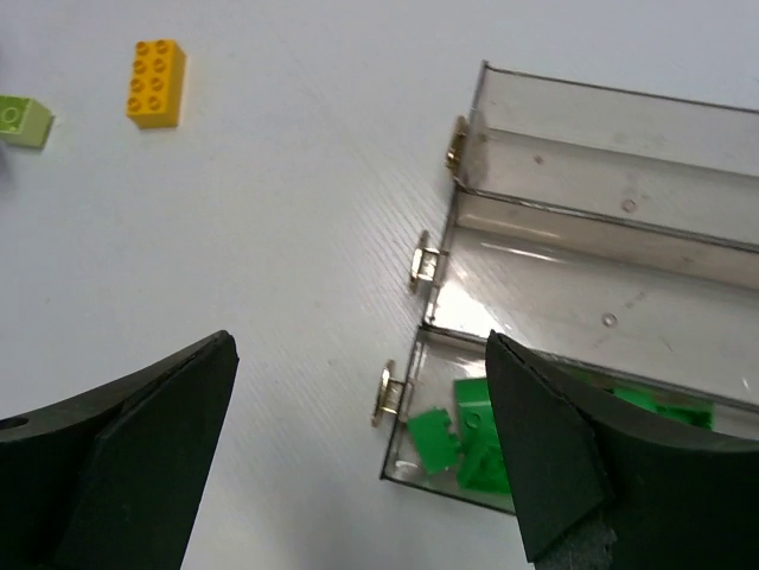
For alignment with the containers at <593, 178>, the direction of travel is right.
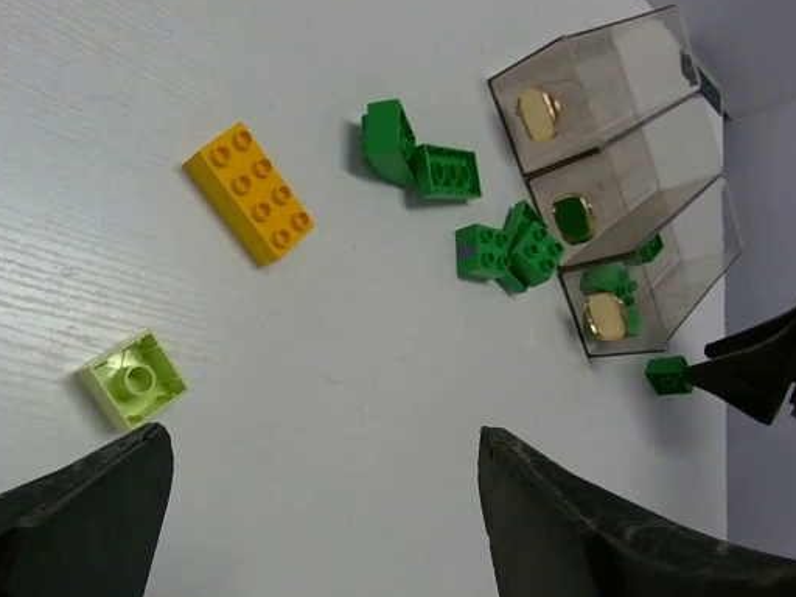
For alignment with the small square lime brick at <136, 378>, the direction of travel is left.
